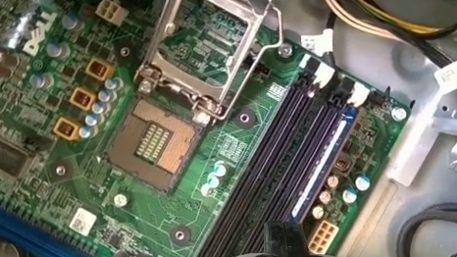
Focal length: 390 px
What's the grasp width for the open processor socket at <152, 140>?
(A) 164mm
(B) 41mm
(C) 82mm
(D) 20mm
-> (B)
Of the open processor socket at <152, 140> and the ram at <329, 159>, which has the smaller depth?
(A) the open processor socket
(B) the ram
-> (B)
From this vantage point, how far off is the green motherboard at <40, 121>?
(A) 79mm
(B) 349mm
(C) 213mm
(D) 129mm
-> (C)
